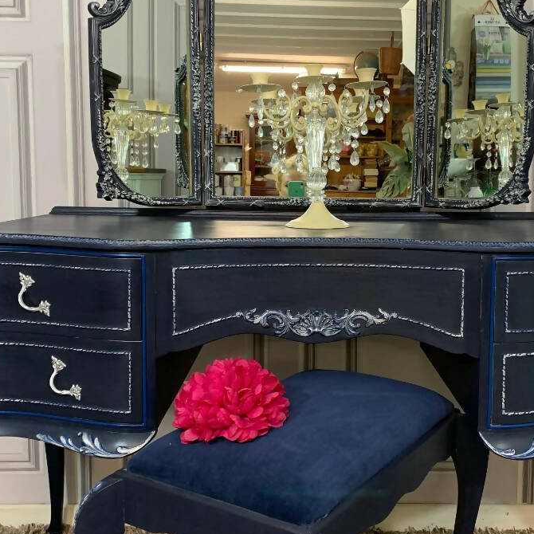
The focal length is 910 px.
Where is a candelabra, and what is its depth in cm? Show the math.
Pixel: (316, 128)
Edges: (303, 227), (320, 66)
Span in pixels = sqrt((320 - 303)**2 + (227 - 66)**2) = 162 px
Real span ~ 30.4 cm
Depth = focal length * real span / span in pixels = 910 * 30.4 / 162 = 170.8 cm
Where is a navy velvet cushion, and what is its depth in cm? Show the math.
Pixel: (303, 447)
Edges: (131, 471), (451, 404)
Span in pixels = sqrt((451 - 131)**2 + (471 - 404)**2) = 327 px
Real span ~ 47.0 cm
Depth = focal length * real span / span in pixels = 910 * 47.0 / 327 = 130.8 cm
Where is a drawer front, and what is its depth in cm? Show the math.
Pixel: (320, 294)
Edges: (164, 294), (477, 296)
Span in pixels = sqrt((477 - 164)**2 + (296 - 294)**2) = 313 px
Real span ~ 50.0 cm
Depth = focal length * real span / span in pixels = 910 * 50.0 / 313 = 145.4 cm
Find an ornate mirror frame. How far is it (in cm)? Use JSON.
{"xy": [439, 74], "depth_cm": 179.5}
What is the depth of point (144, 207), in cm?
181.8
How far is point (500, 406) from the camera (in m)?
1.444
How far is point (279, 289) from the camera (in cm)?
146.4
